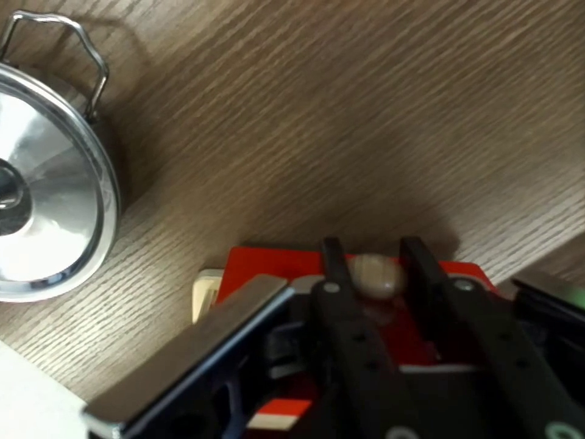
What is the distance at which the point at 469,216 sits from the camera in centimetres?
20.6

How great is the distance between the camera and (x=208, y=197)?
8.21 inches

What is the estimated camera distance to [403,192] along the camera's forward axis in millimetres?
203

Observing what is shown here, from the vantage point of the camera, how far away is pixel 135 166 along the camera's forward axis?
0.204 metres

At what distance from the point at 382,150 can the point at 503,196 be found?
0.060 meters

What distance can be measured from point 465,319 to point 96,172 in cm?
14.4

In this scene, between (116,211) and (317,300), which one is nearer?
(317,300)

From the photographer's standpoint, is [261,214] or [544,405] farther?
[261,214]

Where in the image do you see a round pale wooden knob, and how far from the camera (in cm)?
[378, 277], 16.4 cm

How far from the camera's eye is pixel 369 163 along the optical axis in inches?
7.78

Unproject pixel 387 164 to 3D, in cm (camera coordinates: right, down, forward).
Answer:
(4.2, -2.5, 19.8)

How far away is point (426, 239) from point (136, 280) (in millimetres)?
146

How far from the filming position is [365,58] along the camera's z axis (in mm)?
179

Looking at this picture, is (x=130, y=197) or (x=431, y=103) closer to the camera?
(x=431, y=103)

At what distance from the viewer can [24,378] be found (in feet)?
4.169

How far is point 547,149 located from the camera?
0.626 feet

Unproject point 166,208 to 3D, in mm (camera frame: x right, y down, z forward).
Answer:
(-59, -5, 212)

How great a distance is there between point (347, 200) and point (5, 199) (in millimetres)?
140
